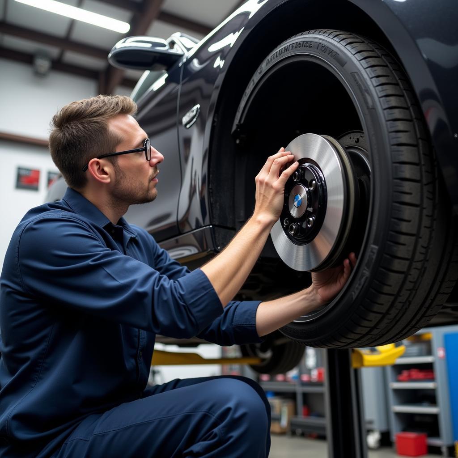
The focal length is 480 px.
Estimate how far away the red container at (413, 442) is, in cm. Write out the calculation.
Edge pixels: (394, 444), (427, 444)
Actual size ~ 26.2 cm
Size in pixels = 427 - 394 = 33 px
Depth = focal length * actual size / size in pixels = 480 * 26.2 / 33 = 381.1 cm
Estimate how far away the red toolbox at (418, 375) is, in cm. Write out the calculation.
Edge pixels: (397, 375), (434, 374)
Actual size ~ 32.6 cm
Size in pixels = sqrt((434 - 397)**2 + (375 - 374)**2) = 37 px
Depth = focal length * actual size / size in pixels = 480 * 32.6 / 37 = 422.9 cm
